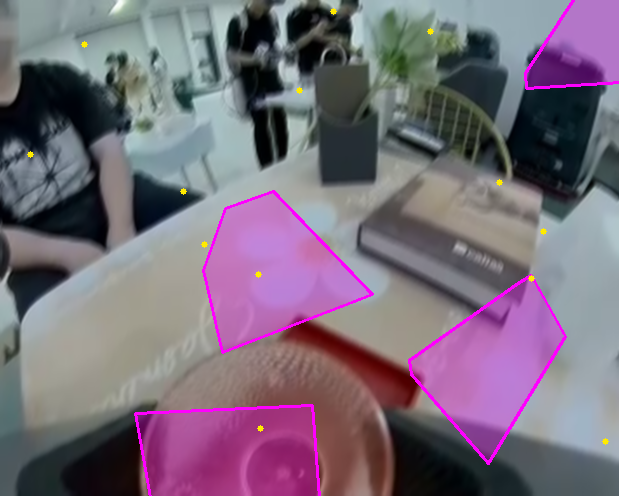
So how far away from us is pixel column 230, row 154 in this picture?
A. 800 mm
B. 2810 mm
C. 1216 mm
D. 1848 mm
B. 2810 mm
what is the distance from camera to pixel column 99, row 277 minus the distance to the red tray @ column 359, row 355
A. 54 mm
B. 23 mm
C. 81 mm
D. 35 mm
C. 81 mm
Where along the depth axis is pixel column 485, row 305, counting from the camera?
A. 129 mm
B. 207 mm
B. 207 mm
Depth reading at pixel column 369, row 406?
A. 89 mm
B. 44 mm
A. 89 mm
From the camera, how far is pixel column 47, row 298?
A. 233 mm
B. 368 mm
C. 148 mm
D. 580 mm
A. 233 mm
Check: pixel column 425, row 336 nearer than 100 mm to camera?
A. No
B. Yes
A. No
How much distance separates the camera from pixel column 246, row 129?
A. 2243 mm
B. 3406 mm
B. 3406 mm
